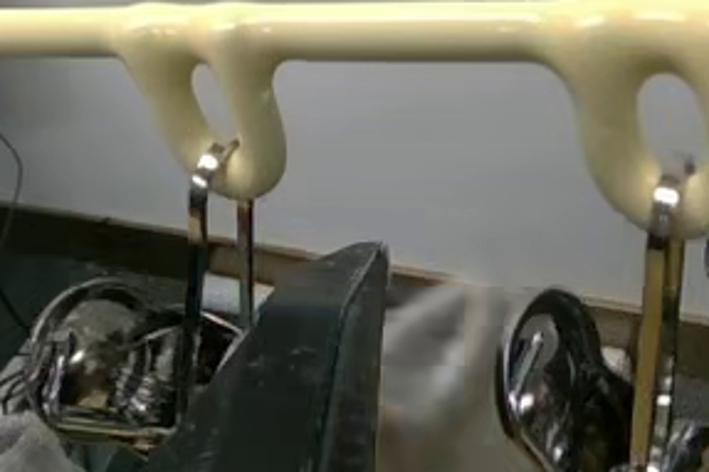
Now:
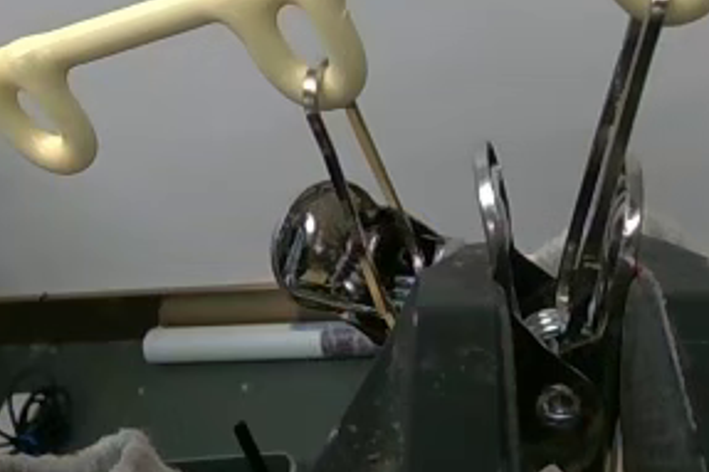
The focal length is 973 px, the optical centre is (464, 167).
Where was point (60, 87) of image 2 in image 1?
moved
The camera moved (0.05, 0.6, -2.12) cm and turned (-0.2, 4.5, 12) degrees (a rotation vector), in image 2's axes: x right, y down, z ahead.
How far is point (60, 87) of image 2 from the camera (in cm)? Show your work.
In image 1: it moved, so can't triangulate
Estimated depth ≈ 13.2 cm
